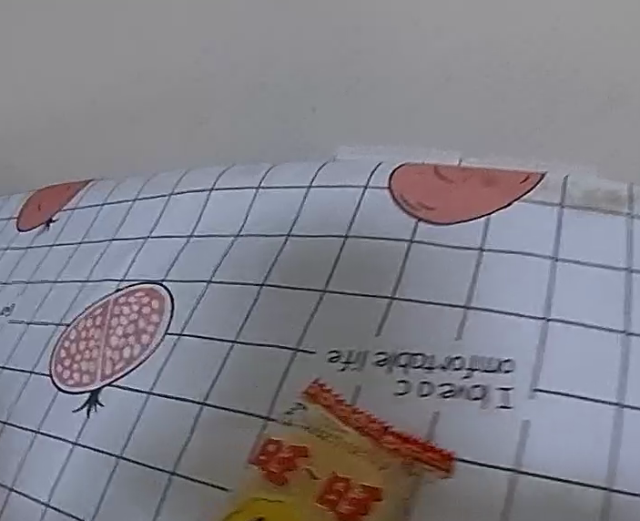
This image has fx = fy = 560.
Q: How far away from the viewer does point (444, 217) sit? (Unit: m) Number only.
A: 0.234
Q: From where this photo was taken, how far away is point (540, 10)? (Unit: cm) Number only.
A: 22.7
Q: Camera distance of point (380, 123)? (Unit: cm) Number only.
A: 29.8
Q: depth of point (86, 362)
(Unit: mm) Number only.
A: 247
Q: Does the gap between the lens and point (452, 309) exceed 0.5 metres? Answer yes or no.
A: no
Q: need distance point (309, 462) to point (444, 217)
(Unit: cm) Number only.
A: 12.6
